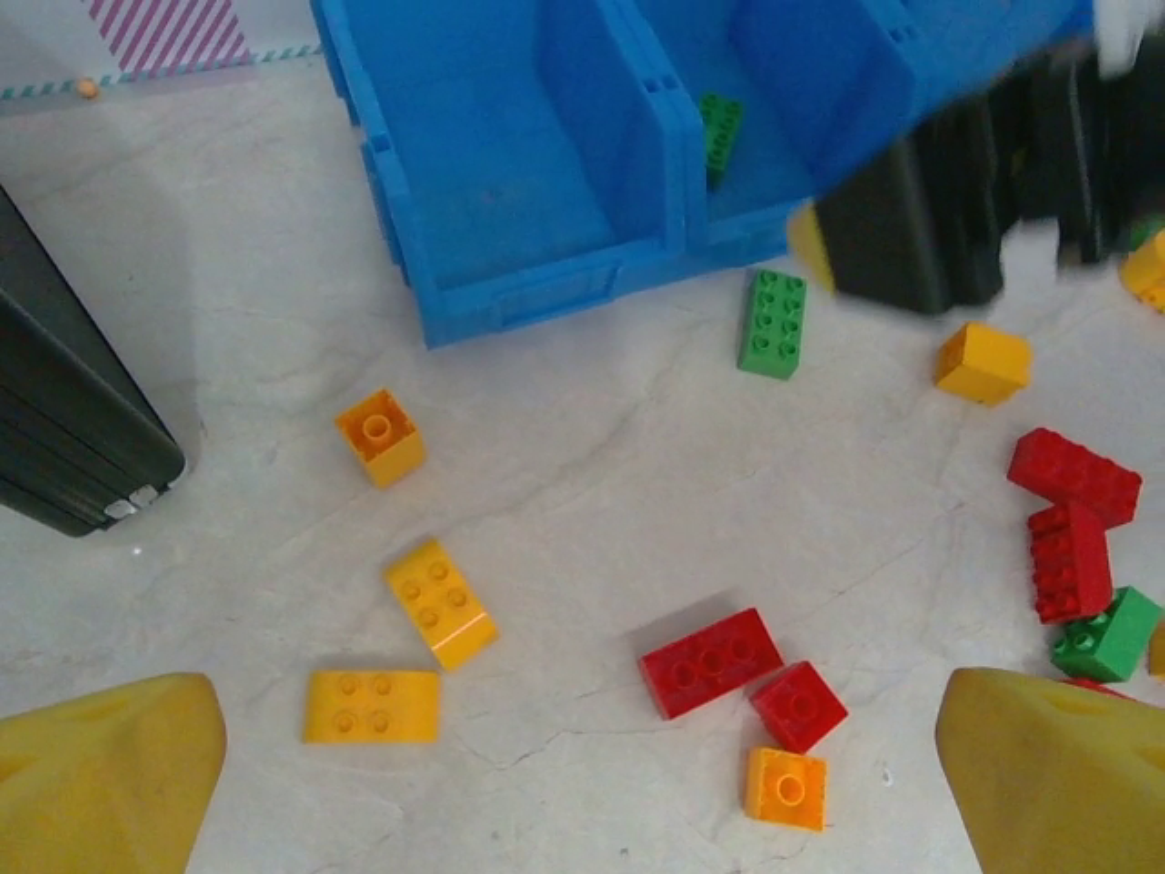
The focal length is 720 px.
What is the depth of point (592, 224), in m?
0.466
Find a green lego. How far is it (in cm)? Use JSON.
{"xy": [721, 113], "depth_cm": 48.8}
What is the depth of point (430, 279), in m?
0.361
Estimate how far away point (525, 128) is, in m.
0.492
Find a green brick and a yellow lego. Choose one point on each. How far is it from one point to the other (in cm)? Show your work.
Green brick: pixel (1102, 647), depth ≈ 35.7 cm
Yellow lego: pixel (439, 601), depth ≈ 35.1 cm
Offset across the image ≈ 33.4 cm
Depth offset = 35.7 − 35.1 = 0.6 cm
Straight-line distance = √(offset across the image² + depth offset²) = √(33.4² + 0.6²) = 33.4 cm
